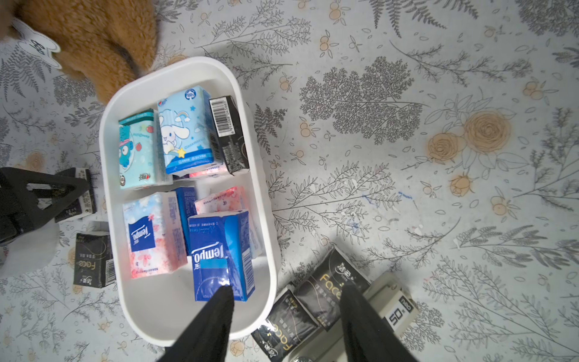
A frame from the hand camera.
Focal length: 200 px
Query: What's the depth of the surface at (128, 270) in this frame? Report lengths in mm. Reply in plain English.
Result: Relative to the camera, the surface at (128, 270) sits at a depth of 206 millimeters.
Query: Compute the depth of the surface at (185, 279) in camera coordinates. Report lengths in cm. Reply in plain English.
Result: The surface at (185, 279) sits 25.5 centimeters from the camera.
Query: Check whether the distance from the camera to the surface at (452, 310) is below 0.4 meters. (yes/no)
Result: yes
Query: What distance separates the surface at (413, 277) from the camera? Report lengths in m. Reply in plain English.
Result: The depth of the surface at (413, 277) is 0.206 meters.
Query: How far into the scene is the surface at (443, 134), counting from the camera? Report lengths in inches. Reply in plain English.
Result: From the lens, the surface at (443, 134) is about 8.1 inches away.
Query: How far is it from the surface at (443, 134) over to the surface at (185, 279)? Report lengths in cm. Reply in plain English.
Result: Measured in 3D, the distance from the surface at (443, 134) to the surface at (185, 279) is 33.3 centimeters.
